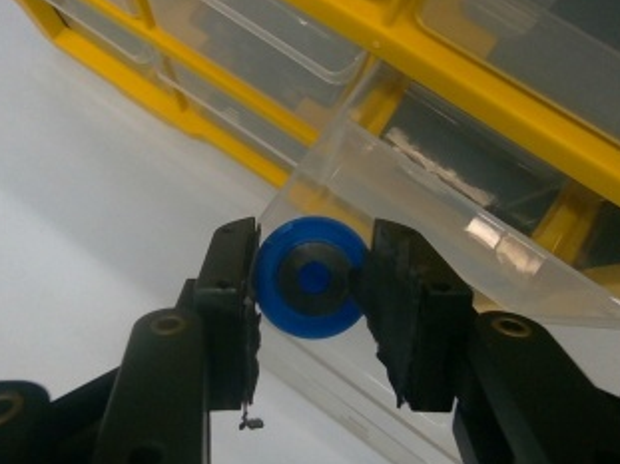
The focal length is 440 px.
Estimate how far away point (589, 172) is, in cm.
12.5
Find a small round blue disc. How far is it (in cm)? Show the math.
Pixel: (310, 275)
Edges: (306, 337), (313, 217)
Span in pixels = √((313 − 306)² + (337 − 217)²) = 120 px
Real span ≈ 3.2 cm
Depth = focal length × real span ÷ span in pixels = 440 × 3.2 ÷ 120 = 11.7 cm
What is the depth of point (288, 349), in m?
0.321
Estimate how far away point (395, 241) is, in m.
0.093
